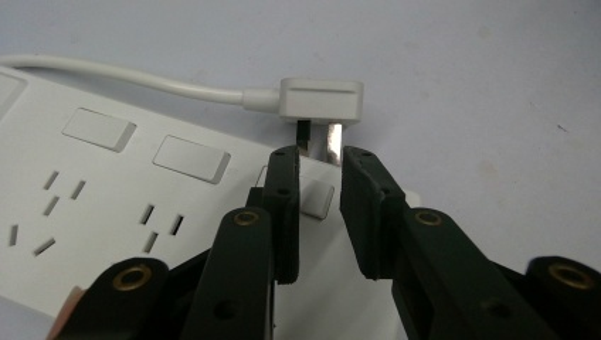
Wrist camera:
[request] Find the white plug and give the pixel. Not visible? Then just say unknown.
[reply] column 322, row 98
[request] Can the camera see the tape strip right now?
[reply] no
[request] Pixel column 145, row 102 to pixel column 172, row 182, how far?
[reply] ~6.3 cm
